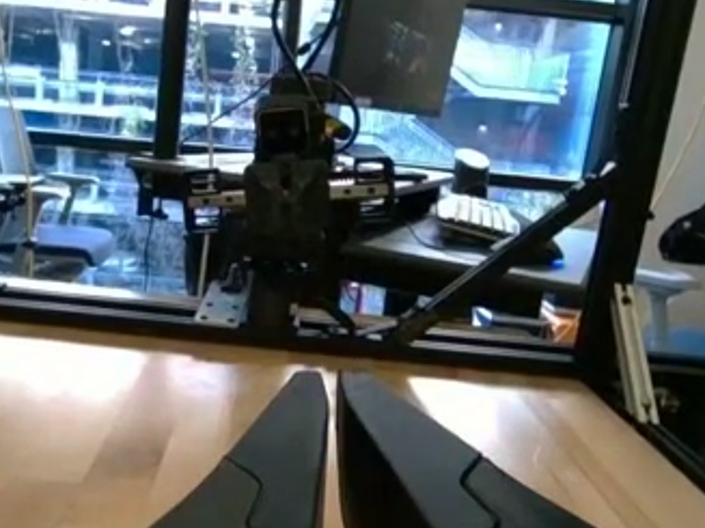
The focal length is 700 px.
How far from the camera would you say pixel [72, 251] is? Maybe 297.5 centimetres.
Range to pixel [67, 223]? The camera is 324.4 centimetres from pixel [67, 223].
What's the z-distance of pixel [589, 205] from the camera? I'd say 76.8 centimetres.
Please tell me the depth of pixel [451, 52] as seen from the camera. 150.1 centimetres, roughly.
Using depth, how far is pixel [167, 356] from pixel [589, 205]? It comes to 46.6 centimetres.
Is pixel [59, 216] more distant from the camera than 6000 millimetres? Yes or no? no
